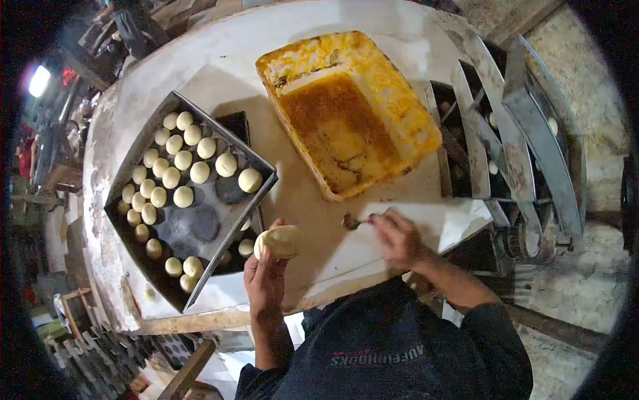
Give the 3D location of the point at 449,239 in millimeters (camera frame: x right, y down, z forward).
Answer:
(399, 113, 553)

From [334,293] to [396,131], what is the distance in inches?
18.14

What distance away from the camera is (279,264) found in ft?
1.063

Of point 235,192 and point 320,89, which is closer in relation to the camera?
point 235,192

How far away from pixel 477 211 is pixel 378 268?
387 millimetres

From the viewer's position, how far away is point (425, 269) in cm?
32.5

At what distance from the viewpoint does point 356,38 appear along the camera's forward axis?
1.265ft

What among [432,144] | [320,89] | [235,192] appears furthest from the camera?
[320,89]

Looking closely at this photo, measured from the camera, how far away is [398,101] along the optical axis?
428mm

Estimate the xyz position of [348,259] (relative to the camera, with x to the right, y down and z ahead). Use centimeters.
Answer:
(6.3, 14.3, 51.3)

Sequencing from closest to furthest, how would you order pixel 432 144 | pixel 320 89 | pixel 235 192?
1. pixel 432 144
2. pixel 235 192
3. pixel 320 89

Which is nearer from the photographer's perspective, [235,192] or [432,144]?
[432,144]

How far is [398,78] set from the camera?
1.260 ft

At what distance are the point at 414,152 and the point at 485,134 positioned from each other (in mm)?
191

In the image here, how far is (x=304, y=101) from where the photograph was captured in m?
0.526

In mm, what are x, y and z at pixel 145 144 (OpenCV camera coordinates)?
(-511, -170, 400)

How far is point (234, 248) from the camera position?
1.538 ft

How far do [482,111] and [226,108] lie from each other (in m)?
0.698

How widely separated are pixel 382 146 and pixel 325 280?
397mm

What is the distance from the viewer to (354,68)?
0.497 metres

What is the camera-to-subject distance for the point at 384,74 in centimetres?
41.5

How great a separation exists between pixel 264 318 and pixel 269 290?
62 millimetres
